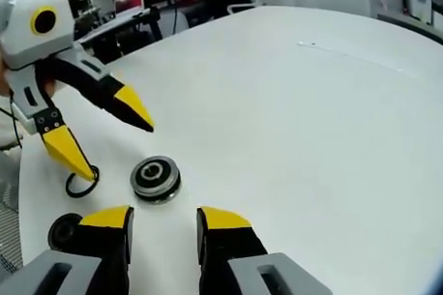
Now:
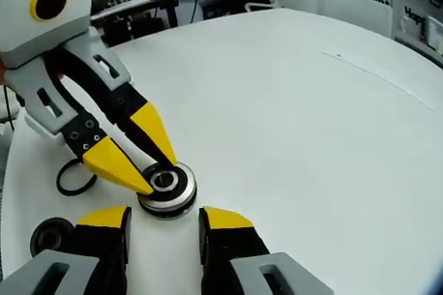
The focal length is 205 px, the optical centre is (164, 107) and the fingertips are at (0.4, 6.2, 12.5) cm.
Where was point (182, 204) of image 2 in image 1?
[167, 189]
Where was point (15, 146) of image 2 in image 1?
[25, 159]
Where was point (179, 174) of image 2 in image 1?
[163, 165]
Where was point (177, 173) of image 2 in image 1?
[162, 164]
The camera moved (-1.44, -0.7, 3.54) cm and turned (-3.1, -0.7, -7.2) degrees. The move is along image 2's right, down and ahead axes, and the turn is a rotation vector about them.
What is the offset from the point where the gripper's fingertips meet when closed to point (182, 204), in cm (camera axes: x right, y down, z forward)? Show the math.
Same point in image 1: (167, 189)
Lens distortion: too large to triangulate
Estimated depth ≈ 12.1 cm
Right of the camera ≈ 1.2 cm
Down from the camera ≈ 6.3 cm
From the fingertips = (right, down, depth) - fingertips = (1.2, 6.3, 12.1) - (0.4, 6.2, 12.5) = (0.8, 0.1, -0.4) cm
Between the fingers? yes
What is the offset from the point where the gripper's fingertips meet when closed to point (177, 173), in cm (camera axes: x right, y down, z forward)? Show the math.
Same point in image 1: (162, 164)
Lens distortion: small
Corrected for the turn = (162, 164) rotated by (3.1, 0.7, 7.2) degrees = (158, 152)
Disparity in y = 152 - 173 = -21 px
Pixels from centre = 152 - 107 = 45 px
Depth = (focal length × move down - pixels from centre × move ahead) / disparity = (205 × (-0.7) - 45 × 3.54) / (-21) = (-143.5 - 159.3) / (-21) = -302.8 / (-21) = 14.4 cm
Right of the camera ≈ 1.0 cm
Down from the camera ≈ 4.9 cm
From the fingertips = (right, down, depth) - fingertips = (1.0, 4.9, 14.4) - (0.4, 6.2, 12.5) = (0.6, -1.3, 1.9) cm
Between the fingers? no
